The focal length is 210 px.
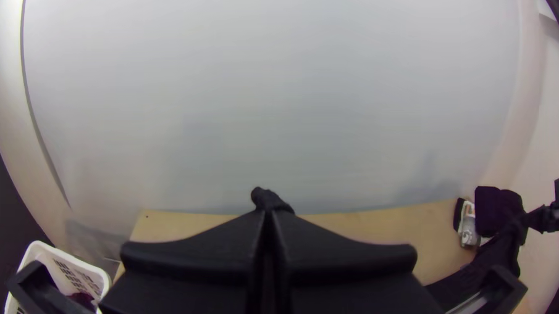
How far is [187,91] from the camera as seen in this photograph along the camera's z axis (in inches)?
14.85

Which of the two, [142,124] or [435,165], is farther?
[435,165]

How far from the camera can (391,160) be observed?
546 millimetres

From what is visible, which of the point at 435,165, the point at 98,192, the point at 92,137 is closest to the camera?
the point at 92,137

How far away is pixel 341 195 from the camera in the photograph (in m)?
0.579

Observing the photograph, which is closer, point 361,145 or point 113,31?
point 113,31

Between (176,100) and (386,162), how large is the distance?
0.549 metres

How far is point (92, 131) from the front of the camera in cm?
36.8

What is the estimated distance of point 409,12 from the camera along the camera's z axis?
0.334 metres

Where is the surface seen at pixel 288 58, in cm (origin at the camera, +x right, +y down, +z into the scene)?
(1.8, -18.8, 37.5)

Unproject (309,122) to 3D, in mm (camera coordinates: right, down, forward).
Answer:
(66, -75, 455)

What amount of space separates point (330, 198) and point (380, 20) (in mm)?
471

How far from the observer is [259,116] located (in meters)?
0.431

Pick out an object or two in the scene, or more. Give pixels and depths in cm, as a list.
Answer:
- white basket (103, 277): 30.5 cm

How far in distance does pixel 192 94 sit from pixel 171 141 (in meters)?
0.121

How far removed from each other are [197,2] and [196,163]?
1.143 feet

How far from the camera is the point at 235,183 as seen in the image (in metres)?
0.509

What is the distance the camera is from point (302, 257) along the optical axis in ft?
0.144
